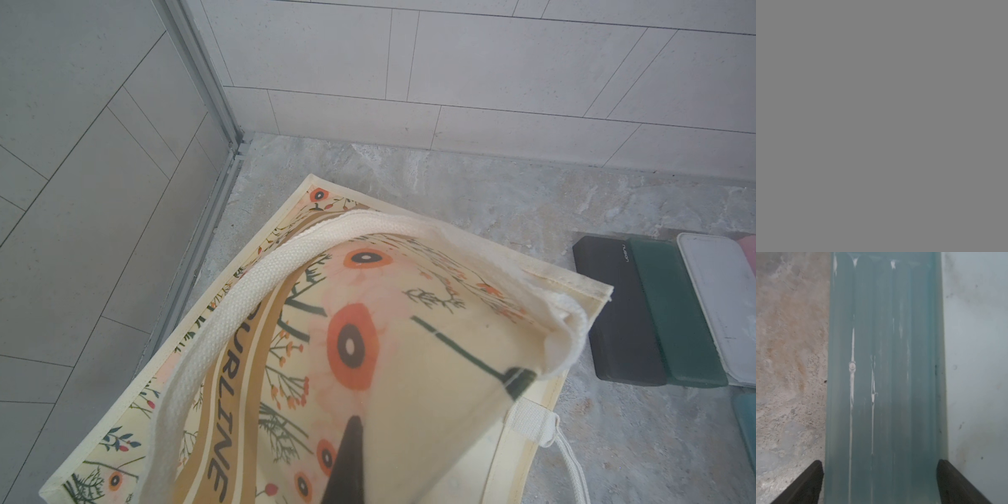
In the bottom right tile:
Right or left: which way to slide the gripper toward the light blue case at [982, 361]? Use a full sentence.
Relative to the end effector, the light blue case at [982, 361] falls on the right.
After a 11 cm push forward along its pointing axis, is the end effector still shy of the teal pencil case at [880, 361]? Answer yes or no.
No.
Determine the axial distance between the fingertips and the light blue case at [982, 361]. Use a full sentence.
Projected onto the approach axis, the distance from the fingertips to the light blue case at [982, 361] comes to 42 mm.
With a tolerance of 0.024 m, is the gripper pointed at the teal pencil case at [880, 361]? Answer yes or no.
No.
